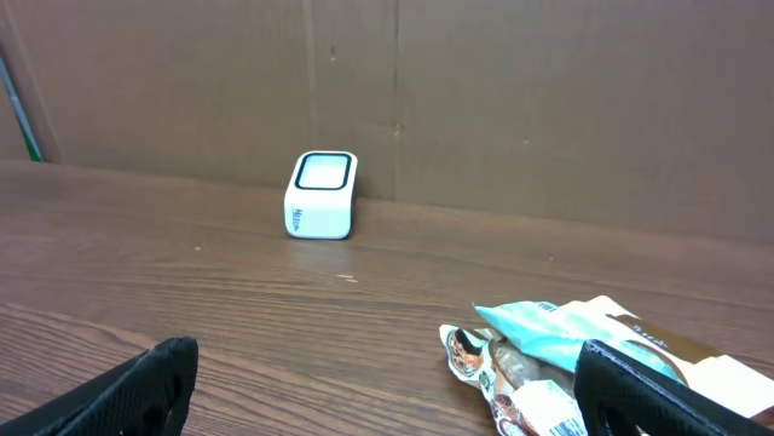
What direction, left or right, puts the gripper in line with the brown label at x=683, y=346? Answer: Right
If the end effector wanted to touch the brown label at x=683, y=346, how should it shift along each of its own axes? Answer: Right: 10.3 inches, down: 6.9 inches and forward: 7.6 inches
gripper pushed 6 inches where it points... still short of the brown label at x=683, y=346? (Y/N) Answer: Y
